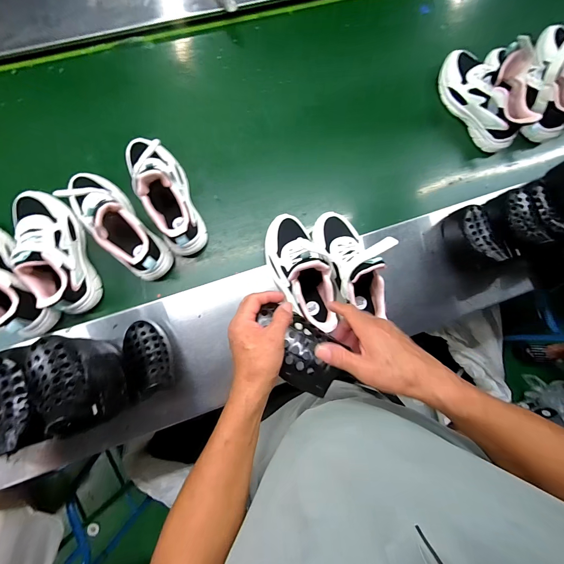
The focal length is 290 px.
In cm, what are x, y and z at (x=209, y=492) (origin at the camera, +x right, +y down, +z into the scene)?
(-7.5, 21.8, 30.2)

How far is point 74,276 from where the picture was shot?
519 millimetres

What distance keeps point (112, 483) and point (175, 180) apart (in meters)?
1.349

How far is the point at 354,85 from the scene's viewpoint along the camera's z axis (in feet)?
2.250

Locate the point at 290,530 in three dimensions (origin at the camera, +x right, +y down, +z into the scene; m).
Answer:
(0.007, 0.213, 0.249)

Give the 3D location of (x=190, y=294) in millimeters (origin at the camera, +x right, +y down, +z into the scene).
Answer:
(-182, 24, 575)

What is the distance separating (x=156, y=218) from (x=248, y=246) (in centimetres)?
18.6

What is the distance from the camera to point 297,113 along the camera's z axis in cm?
64.9

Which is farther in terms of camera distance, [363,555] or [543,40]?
[543,40]

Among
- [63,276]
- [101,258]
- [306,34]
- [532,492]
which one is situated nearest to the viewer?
[532,492]

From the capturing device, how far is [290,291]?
53.8cm

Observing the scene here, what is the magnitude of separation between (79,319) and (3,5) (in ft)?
2.128

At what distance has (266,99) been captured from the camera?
0.640 metres

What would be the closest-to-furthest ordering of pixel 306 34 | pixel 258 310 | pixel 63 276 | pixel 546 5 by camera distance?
pixel 258 310
pixel 63 276
pixel 306 34
pixel 546 5

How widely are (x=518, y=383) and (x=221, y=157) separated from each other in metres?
1.681

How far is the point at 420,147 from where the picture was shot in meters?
0.696

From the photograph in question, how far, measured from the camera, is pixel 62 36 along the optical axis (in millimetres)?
593

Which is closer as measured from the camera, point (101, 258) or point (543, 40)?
point (101, 258)

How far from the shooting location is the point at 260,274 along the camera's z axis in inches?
23.05

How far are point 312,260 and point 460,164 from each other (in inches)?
21.34

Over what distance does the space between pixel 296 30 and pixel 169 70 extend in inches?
12.01

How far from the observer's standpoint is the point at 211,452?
0.316m
